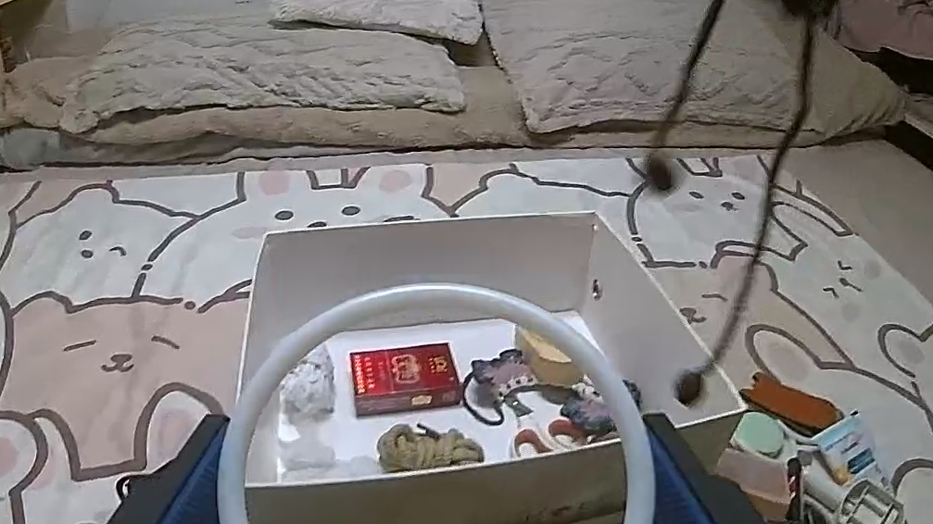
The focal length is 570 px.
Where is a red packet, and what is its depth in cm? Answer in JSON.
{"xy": [404, 380], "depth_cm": 46.4}
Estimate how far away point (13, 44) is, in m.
1.01
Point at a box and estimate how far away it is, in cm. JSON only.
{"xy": [659, 322], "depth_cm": 42.1}
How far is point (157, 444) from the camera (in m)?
0.42
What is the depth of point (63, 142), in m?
0.77
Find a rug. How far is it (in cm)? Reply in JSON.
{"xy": [1, 341], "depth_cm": 47.5}
